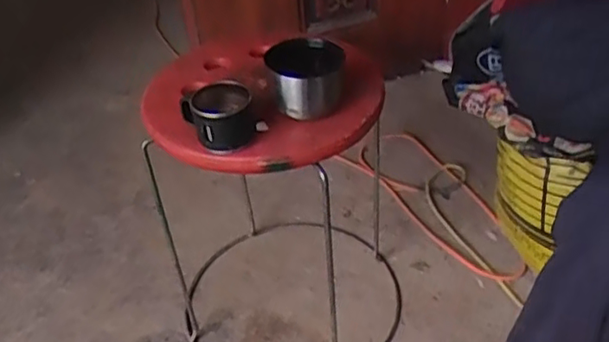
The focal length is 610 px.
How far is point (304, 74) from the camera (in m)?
0.704
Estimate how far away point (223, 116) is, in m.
0.659
